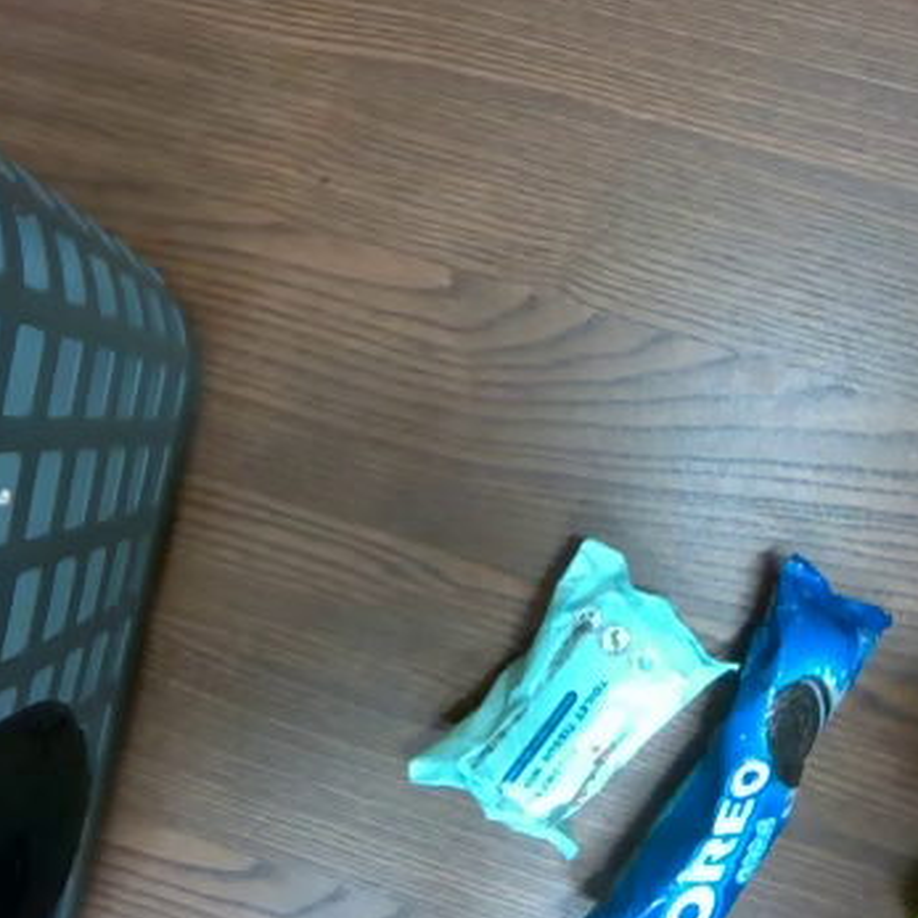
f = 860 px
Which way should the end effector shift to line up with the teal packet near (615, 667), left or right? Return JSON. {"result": "right"}
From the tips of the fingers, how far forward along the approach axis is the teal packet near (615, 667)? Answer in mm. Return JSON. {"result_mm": 210}
